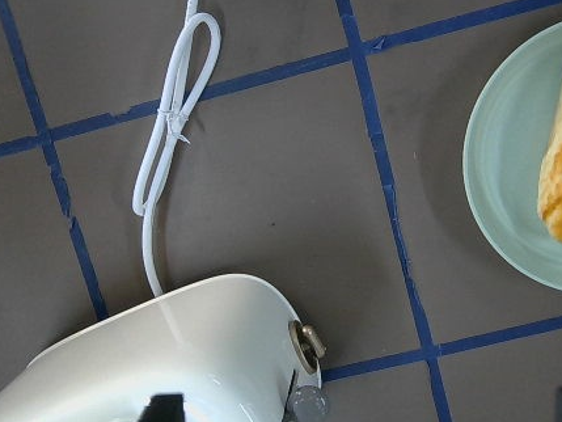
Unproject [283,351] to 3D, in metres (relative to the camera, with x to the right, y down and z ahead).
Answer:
(0.002, 0.092, 0.403)

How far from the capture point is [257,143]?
0.458 meters

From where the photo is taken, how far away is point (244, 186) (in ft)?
1.529

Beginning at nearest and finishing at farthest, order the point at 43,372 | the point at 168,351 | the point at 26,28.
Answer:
the point at 168,351 < the point at 43,372 < the point at 26,28

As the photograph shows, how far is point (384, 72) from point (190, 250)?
0.202 m

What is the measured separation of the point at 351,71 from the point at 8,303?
32.9cm

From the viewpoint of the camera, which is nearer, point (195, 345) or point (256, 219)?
point (195, 345)

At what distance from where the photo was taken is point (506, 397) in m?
0.477

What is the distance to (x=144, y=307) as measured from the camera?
47.4 centimetres

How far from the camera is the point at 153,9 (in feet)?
1.461

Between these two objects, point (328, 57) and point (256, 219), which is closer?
point (328, 57)

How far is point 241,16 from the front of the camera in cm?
44.0

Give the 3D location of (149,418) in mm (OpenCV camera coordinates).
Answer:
(-28, 44, 134)

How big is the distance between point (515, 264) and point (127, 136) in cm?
30.2

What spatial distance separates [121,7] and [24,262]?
0.215m

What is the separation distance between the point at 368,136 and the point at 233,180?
4.24 inches

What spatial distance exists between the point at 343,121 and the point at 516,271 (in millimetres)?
176

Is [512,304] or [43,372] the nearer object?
[43,372]

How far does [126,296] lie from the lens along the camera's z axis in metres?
0.494

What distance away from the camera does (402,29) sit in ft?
1.406

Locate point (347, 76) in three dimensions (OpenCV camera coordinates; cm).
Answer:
(4.9, -9.9, 44.0)

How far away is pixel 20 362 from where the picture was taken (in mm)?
516

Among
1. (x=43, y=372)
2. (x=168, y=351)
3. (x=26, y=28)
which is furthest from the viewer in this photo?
(x=26, y=28)
